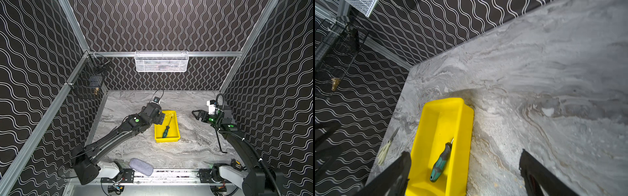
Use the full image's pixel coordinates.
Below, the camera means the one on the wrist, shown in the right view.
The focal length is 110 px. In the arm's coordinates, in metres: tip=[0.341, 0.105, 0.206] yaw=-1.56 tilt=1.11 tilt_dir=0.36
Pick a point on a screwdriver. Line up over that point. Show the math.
Screwdriver: pixel (441, 161)
Going straight down, the gripper lands at: (518, 161)
Gap right in the image ≈ -0.203 m
Gap up in the image ≈ 0.004 m
Image right, in the arm's axes = (cos(yaw), sin(yaw)) = (cos(-1.56), sin(-1.56)) = (0.011, -1.000)
Image up, in the arm's axes = (-sin(yaw), cos(yaw)) = (1.000, 0.011)
Move = gap right × image right + gap up × image up = -0.203 × (0.011, -1.000) + 0.004 × (1.000, 0.011) = (0.002, 0.203) m
New position = tip + move = (0.341, 0.105) + (0.002, 0.203) = (0.343, 0.308) m
Length of the move = √(0.002² + 0.203²) = 0.203 m
Lined up already (within 0.02 m)? 0.203 ≥ 0.02, so no
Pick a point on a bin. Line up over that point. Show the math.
Bin: pixel (436, 122)
Going straight down, the gripper lands at: (518, 161)
Gap right in the image ≈ -0.262 m
Gap up in the image ≈ 0.128 m
Image right, in the arm's axes = (cos(yaw), sin(yaw)) = (cos(-1.56), sin(-1.56)) = (0.011, -1.000)
Image up, in the arm's axes = (-sin(yaw), cos(yaw)) = (1.000, 0.011)
Move = gap right × image right + gap up × image up = -0.262 × (0.011, -1.000) + 0.128 × (1.000, 0.011) = (0.125, 0.263) m
New position = tip + move = (0.341, 0.105) + (0.125, 0.263) = (0.466, 0.368) m
Length of the move = √(0.125² + 0.263²) = 0.291 m
Lined up already (within 0.02 m)? 0.291 ≥ 0.02, so no
